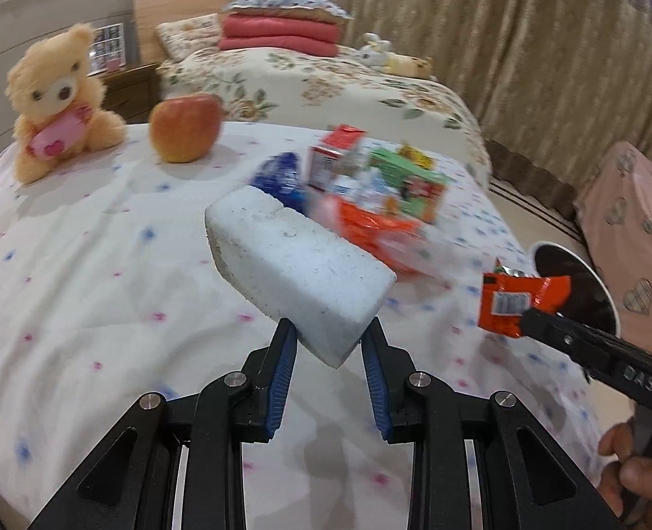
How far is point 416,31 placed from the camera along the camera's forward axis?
137.5 centimetres

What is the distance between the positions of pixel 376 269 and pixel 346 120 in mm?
894

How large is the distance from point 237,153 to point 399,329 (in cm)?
27.6

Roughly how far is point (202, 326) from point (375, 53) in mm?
1320

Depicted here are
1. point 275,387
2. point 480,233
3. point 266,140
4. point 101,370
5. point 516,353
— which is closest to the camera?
point 275,387

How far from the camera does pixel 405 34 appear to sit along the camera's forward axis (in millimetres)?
1418

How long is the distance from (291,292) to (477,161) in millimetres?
908

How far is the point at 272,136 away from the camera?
376 millimetres

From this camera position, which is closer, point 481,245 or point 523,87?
point 481,245

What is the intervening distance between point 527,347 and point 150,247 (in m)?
0.317

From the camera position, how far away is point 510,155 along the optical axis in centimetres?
161.8

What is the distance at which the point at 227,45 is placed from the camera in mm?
988

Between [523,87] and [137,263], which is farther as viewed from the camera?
[523,87]

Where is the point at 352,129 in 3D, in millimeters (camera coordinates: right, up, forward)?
(31, 158, 313)

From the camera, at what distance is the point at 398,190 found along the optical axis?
0.920 feet

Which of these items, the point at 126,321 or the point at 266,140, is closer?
the point at 126,321

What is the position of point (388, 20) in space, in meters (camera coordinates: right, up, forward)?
(0.421, 1.637, 1.395)

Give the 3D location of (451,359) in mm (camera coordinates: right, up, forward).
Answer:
(85, -65, 176)

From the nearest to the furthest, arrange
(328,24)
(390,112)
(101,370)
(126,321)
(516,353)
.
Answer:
(101,370), (126,321), (516,353), (390,112), (328,24)

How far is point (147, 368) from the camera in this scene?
137mm

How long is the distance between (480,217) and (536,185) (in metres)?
1.953

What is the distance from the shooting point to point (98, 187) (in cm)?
24.1

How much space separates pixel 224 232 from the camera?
0.356 ft
